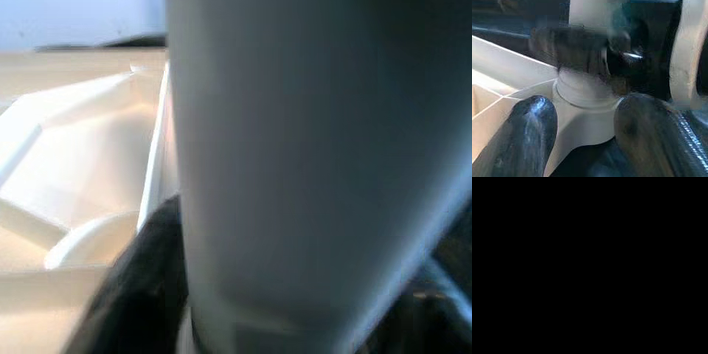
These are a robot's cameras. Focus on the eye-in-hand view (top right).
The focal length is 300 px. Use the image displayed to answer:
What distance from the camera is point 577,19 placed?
0.184m

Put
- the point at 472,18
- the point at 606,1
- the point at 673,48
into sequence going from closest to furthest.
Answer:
1. the point at 673,48
2. the point at 606,1
3. the point at 472,18

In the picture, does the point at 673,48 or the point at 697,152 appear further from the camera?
the point at 673,48

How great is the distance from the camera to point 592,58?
167 mm

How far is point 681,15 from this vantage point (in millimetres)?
132

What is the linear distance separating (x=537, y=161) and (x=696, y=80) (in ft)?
0.298

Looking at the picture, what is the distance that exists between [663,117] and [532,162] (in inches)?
1.34

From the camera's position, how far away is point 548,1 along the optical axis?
16.29 inches

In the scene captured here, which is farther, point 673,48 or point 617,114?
point 673,48

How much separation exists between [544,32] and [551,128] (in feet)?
0.369

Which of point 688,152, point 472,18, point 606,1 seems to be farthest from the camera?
point 472,18

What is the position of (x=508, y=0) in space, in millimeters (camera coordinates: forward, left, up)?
(409, 115, 125)

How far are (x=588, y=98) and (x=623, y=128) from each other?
11.0 centimetres

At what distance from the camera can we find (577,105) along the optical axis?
0.204 meters

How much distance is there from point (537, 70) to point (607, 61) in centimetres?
8.3

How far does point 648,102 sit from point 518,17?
1.056 feet

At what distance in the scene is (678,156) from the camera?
0.066m

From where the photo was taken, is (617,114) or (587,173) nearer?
(617,114)

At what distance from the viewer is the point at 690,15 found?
0.127m

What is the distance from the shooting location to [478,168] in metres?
0.063

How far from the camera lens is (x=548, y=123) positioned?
9.0 cm

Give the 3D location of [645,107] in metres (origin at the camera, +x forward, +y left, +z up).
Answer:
(0.083, -0.015, -0.005)

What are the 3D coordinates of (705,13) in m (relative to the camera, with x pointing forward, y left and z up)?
(0.124, -0.047, 0.031)
